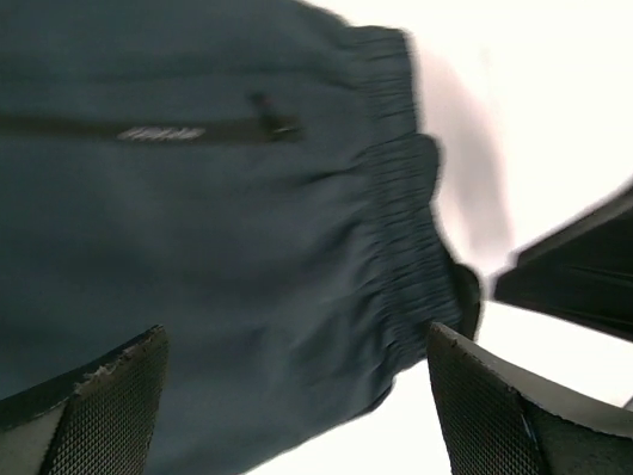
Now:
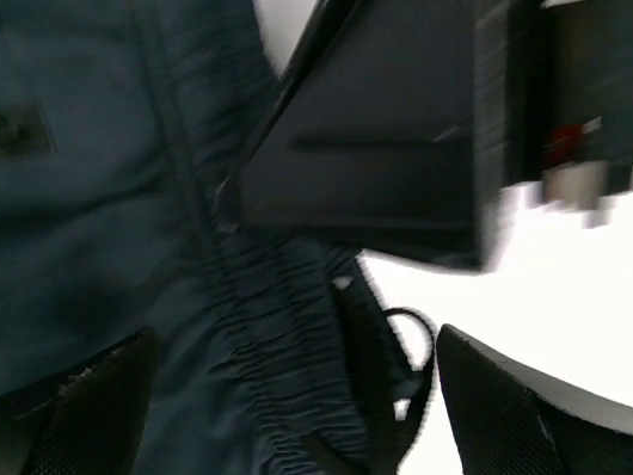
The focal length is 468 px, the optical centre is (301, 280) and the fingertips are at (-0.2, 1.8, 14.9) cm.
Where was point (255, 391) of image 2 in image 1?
[386, 300]
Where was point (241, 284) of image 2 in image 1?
[393, 231]
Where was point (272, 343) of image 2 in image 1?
[404, 268]
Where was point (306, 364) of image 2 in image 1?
[424, 280]
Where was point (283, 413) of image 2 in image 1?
[405, 311]
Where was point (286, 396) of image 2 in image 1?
[408, 300]
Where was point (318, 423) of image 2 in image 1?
[429, 314]
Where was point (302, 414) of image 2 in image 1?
[419, 310]
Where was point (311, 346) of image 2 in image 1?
[428, 270]
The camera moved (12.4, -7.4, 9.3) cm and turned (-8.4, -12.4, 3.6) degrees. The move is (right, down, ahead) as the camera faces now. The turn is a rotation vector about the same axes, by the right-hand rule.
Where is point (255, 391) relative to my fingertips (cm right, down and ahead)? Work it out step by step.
In image 1: (386, 300)
Lens distortion: small
Corrected for the turn = (386, 300) rotated by (8.4, 12.4, -3.6) degrees = (497, 221)
Disparity in x = 497 - 255 = 242 px
Pixels from centre = 497 - 301 = 196 px
Depth = (focal length * move right - pixels from centre * move ahead) / disparity = (468 * 12.4 - 196 * 9.3) / 242 = (5803.2 - 1822.8) / 242 = 3980.4 / 242 = 16.4 cm
Right of the camera = (x - centre x) * depth / focal length = (255 - 301) * 16.4 / 468 = -1.6 cm
Down from the camera = (y - centre y) * depth / focal length = (391 - 280) * 16.4 / 468 = 3.9 cm
Offset = (right, down, depth) - fingertips = (-1.6, 3.9, 16.4) - (-0.2, 1.8, 14.9) = (-1.4, 2.1, 1.5) cm
Between the fingers? no
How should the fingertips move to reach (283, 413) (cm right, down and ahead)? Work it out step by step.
In image 1: (405, 311)
Lens distortion: small
Corrected for the turn = (405, 311) rotated by (8.4, 12.4, -3.6) degrees = (519, 231)
Disparity in x = 519 - 283 = 236 px
Pixels from centre = 519 - 301 = 218 px
Depth = (focal length * move right - pixels from centre * move ahead) / disparity = (468 * 12.4 - 218 * 9.3) / 236 = (5803.2 - 2027.4) / 236 = 3775.8 / 236 = 16.0 cm
Right of the camera = (x - centre x) * depth / focal length = (283 - 301) * 16.0 / 468 = -0.6 cm
Down from the camera = (y - centre y) * depth / focal length = (413 - 280) * 16.0 / 468 = 4.5 cm
Offset = (right, down, depth) - fingertips = (-0.6, 4.5, 16.0) - (-0.2, 1.8, 14.9) = (-0.4, 2.7, 1.1) cm
Between the fingers? no
